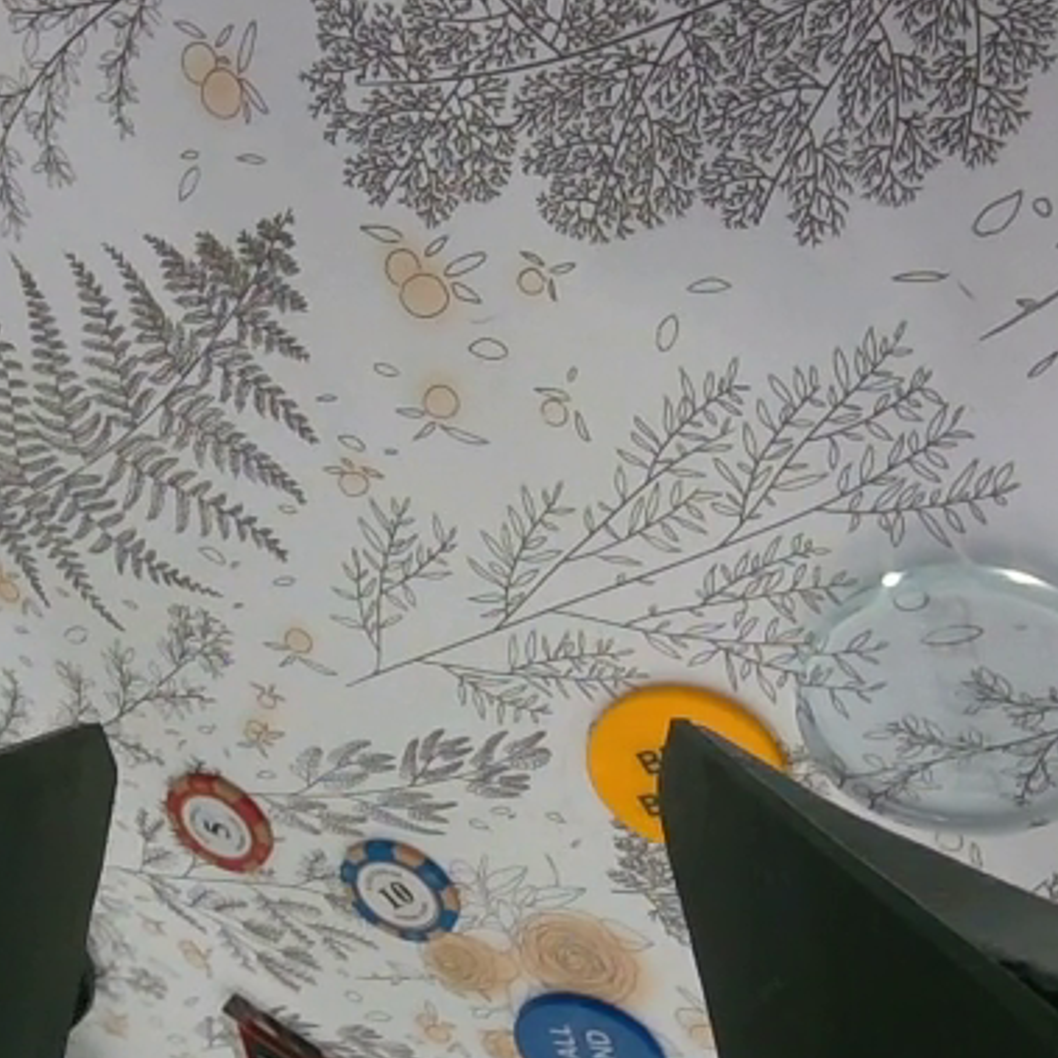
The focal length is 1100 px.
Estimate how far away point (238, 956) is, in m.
0.404
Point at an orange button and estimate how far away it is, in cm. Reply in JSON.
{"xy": [629, 738], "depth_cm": 27.1}
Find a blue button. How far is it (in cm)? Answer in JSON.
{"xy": [579, 1045], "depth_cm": 34.1}
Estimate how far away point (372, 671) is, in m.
0.299
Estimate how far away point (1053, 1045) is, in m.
0.068
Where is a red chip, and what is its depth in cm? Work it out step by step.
Position in the image: (219, 822)
Opposite edges: (168, 788), (270, 856)
Size in pixels = √((270 − 168)² + (856 − 788)²) = 123 px
Actual size ≈ 4.1 cm
Distance = focal length × actual size / size in pixels = 1100 × 4.1 / 123 = 36.7 cm
